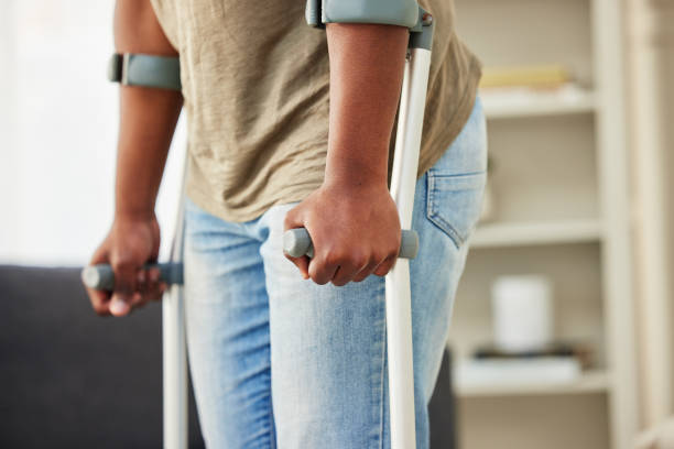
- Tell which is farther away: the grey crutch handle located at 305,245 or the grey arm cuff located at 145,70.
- the grey arm cuff
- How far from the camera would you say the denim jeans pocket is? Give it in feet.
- 4.8 feet
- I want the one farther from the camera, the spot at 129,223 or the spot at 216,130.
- the spot at 129,223
